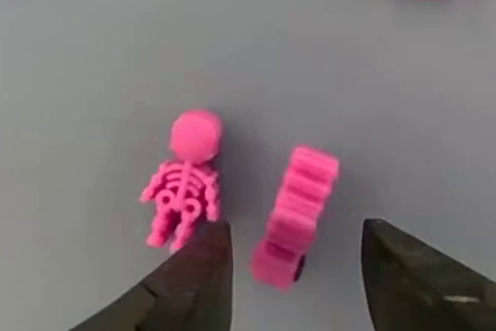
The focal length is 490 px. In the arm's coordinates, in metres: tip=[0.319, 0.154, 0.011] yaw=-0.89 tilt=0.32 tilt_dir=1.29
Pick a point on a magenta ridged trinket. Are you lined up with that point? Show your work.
Magenta ridged trinket: pixel (294, 214)
Going straight down, the gripper lands at: (297, 254)
Offset right in the picture: about -0.001 m
Offset up in the picture: about 0.010 m
Picture right, in the arm's axes = (cos(yaw), sin(yaw)) = (cos(-0.89), sin(-0.89)) = (0.629, -0.777)
Picture up, in the arm's axes = (-sin(yaw), cos(yaw)) = (0.777, 0.629)
Move = offset right * picture right + offset up * picture up = -0.001 * (0.629, -0.777) + 0.010 * (0.777, 0.629) = (0.007, 0.007) m
New position = tip + move = (0.319, 0.154) + (0.007, 0.007) = (0.326, 0.161) m
Length of the move = sqrt(0.007^2 + 0.007^2) = 0.010 m
Lined up (within 0.02 m)? 0.010 < 0.02, so yes
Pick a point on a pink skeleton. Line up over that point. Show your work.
Pink skeleton: pixel (178, 186)
Going straight down, the gripper lands at: (297, 254)
Offset right in the picture: about -0.028 m
Offset up in the picture: about 0.014 m
Picture right, in the arm's axes = (cos(yaw), sin(yaw)) = (cos(-0.89), sin(-0.89)) = (0.629, -0.777)
Picture up, in the arm's axes = (-sin(yaw), cos(yaw)) = (0.777, 0.629)
Move = offset right * picture right + offset up * picture up = -0.028 * (0.629, -0.777) + 0.014 * (0.777, 0.629) = (-0.007, 0.031) m
New position = tip + move = (0.319, 0.154) + (-0.007, 0.031) = (0.312, 0.185) m
Length of the move = sqrt((-0.007)^2 + 0.031^2) = 0.032 m
Lined up before moving (within 0.02 m)? 0.032 >= 0.02, so no
